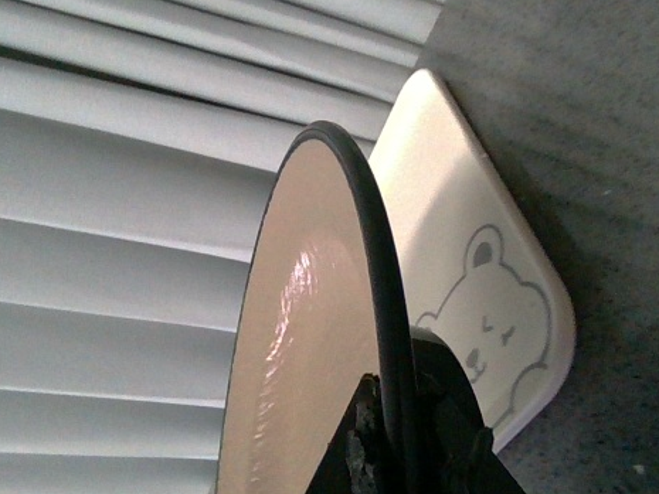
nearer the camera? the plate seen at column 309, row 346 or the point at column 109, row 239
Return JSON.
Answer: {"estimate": "plate seen at column 309, row 346"}
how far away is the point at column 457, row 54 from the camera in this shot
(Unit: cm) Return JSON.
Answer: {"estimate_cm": 37.3}
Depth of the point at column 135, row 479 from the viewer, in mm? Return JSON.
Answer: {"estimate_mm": 851}
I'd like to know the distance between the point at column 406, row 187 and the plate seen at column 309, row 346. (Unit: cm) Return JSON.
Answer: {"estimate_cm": 20.1}
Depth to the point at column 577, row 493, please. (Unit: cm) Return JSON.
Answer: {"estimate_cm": 20.1}
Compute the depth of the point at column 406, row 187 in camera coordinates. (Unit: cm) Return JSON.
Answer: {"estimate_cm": 39.0}
